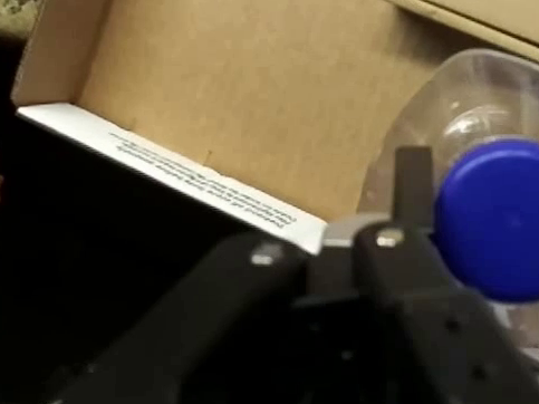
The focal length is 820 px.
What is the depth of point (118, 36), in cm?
40.7
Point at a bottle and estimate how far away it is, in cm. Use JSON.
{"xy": [506, 121], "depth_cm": 19.1}
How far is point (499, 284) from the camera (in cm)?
14.9
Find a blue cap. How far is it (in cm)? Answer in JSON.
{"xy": [516, 218], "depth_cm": 15.0}
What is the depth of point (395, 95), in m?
0.360
